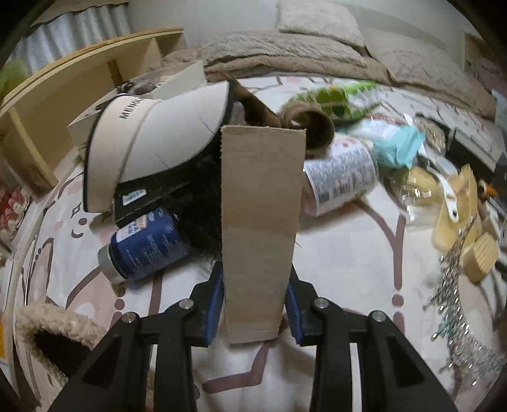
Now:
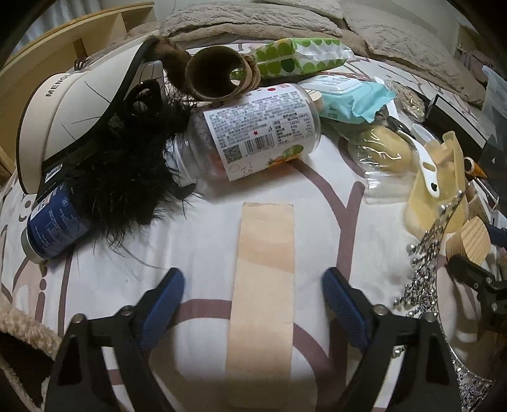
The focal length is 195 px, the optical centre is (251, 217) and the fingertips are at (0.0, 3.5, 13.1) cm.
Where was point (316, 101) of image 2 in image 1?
[370, 150]
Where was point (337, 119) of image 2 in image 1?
[384, 164]
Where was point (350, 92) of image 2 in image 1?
[392, 139]
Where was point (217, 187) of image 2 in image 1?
[304, 220]
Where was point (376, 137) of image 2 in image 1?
[413, 177]
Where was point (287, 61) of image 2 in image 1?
[339, 107]
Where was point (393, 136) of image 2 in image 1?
[425, 175]
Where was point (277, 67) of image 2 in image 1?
[328, 111]
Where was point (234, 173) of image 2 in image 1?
[320, 211]
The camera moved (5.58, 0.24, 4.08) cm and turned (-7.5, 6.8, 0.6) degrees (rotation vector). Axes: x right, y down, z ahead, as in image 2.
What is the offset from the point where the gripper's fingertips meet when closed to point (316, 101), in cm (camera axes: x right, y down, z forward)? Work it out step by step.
In image 1: (370, 150)
Lens distortion: too large to triangulate
Depth by eye ≈ 15.1 cm
Right of the camera ≈ 6.1 cm
Down from the camera ≈ -10.8 cm
Offset = (right, down, depth) - fingertips = (6.1, -10.8, 15.1) - (0.0, 3.5, 13.1) = (6.1, -14.3, 2.0) cm
Between the fingers? no
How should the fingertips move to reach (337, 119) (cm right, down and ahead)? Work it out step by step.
In image 1: (384, 164)
Lens distortion: too large to triangulate
Depth by eye ≈ 15.9 cm
Right of the camera ≈ 8.4 cm
Down from the camera ≈ -9.5 cm
Offset = (right, down, depth) - fingertips = (8.4, -9.5, 15.9) - (0.0, 3.5, 13.1) = (8.4, -13.0, 2.8) cm
Between the fingers? no
